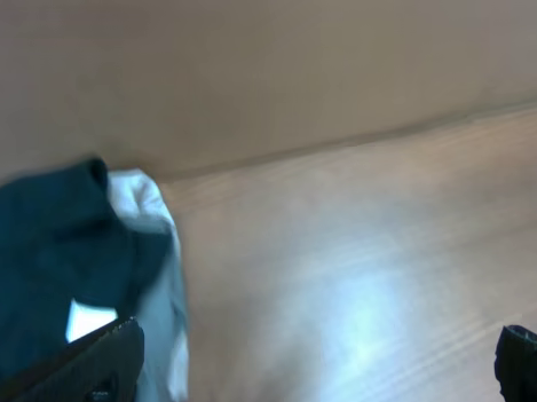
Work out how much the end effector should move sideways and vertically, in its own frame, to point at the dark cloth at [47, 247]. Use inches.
The in-plane displacement from the gripper axis to the dark cloth at [47, 247] amounts to 7.9 inches to the left and 2.9 inches down.

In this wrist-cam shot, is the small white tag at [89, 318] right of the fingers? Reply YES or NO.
NO

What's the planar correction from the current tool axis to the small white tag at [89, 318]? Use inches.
Aligning the claw with the small white tag at [89, 318] in gripper coordinates takes 6.2 inches to the left and 4.2 inches down.

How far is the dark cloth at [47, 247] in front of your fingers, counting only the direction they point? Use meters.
That'd be 0.159 meters.

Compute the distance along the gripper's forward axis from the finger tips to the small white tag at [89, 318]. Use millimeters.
121 millimeters.

